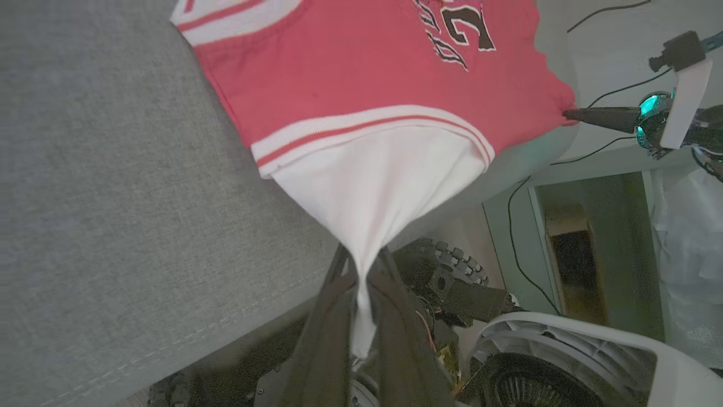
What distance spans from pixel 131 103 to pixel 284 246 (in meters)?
0.107

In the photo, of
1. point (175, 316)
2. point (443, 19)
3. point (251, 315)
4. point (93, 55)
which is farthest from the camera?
point (443, 19)

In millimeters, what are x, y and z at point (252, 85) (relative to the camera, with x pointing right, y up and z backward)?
(-57, 69, -143)

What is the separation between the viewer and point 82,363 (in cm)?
12.2

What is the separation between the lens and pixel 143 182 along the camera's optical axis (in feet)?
0.424

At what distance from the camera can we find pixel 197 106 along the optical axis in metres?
0.139

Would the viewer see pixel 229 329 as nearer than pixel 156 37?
No

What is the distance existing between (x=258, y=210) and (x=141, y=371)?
104 millimetres

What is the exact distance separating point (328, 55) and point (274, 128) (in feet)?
0.196

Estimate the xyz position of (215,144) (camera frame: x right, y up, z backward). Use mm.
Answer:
(-78, 38, -146)

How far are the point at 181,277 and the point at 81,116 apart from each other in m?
0.086

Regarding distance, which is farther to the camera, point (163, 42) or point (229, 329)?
point (229, 329)

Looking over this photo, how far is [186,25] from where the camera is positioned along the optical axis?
5.26 inches

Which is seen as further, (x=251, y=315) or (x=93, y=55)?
(x=251, y=315)

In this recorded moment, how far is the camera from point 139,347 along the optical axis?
13.6 cm

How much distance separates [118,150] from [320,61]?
0.109 meters

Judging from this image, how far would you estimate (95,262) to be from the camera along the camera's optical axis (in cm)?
12.1

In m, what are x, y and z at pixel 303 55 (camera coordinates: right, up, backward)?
(-0.032, 0.089, -0.151)

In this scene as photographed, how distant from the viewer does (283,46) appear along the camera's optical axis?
14.9 cm

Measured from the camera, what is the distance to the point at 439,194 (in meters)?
0.137

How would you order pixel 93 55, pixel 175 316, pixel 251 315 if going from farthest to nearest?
pixel 251 315
pixel 175 316
pixel 93 55

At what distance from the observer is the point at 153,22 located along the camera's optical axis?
0.413 feet

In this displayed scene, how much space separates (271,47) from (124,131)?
0.276 ft
